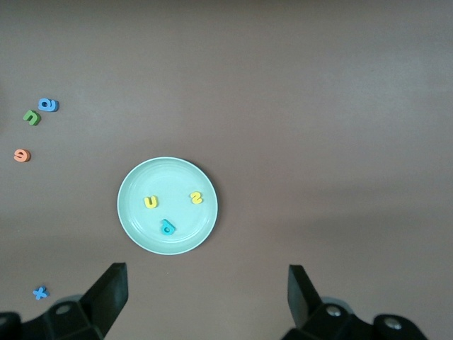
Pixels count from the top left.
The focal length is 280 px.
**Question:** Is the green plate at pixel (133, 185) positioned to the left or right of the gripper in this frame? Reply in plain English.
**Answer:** Aligning the TCP with the green plate at pixel (133, 185) requires a shift to the left.

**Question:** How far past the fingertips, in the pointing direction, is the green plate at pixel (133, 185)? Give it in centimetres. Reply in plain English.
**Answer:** The approach-axis offset between the TCP and the green plate at pixel (133, 185) is 38.8 centimetres.

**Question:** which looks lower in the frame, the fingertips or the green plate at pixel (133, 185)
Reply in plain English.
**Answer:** In the frame, the fingertips appear lower than the green plate at pixel (133, 185).

